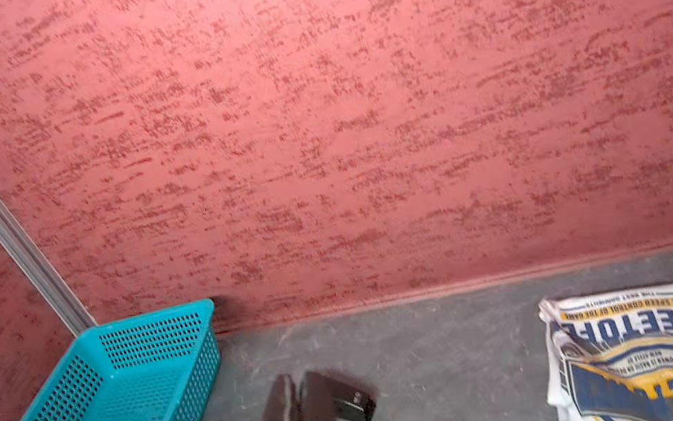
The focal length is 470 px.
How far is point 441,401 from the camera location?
699 millimetres

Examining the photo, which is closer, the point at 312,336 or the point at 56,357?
the point at 312,336

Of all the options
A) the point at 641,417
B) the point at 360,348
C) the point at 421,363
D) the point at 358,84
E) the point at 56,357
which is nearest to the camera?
the point at 641,417

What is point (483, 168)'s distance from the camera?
0.72m

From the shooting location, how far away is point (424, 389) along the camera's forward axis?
72.2 cm

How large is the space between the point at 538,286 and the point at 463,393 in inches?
7.82

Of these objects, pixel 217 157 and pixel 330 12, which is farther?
pixel 217 157

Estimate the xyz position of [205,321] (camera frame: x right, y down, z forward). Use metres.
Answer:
(-0.240, 0.180, 0.869)

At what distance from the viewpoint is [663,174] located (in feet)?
2.27

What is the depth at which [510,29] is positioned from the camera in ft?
1.98

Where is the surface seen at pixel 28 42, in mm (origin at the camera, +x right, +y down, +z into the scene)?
(-499, -253, 688)

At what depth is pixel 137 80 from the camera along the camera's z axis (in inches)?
27.70

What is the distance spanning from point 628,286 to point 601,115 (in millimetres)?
223

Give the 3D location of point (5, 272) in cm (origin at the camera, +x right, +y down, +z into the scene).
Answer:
(-66.6, 11.5, 91.3)

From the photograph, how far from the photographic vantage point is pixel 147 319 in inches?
36.95

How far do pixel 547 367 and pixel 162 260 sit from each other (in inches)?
26.27

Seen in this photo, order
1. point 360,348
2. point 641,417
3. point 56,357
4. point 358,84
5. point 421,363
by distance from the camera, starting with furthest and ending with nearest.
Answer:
point 56,357 → point 360,348 → point 421,363 → point 358,84 → point 641,417

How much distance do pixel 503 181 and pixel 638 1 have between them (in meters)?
0.27

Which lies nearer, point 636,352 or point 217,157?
point 636,352

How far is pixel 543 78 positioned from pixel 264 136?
1.324 ft

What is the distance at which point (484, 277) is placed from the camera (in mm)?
828

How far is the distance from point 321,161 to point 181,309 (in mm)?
401

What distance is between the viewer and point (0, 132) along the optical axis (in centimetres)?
79.9
